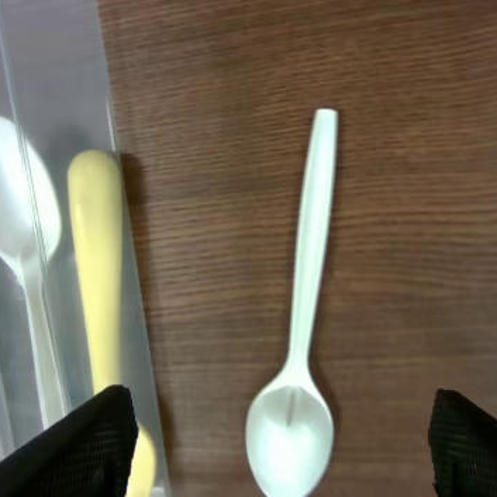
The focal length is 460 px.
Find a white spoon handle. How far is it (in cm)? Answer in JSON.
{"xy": [321, 147], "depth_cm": 17.7}
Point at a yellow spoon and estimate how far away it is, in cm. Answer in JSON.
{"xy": [93, 173], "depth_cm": 18.2}
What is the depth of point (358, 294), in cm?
18.3
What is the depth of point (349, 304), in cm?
18.4
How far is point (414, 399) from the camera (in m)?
0.185
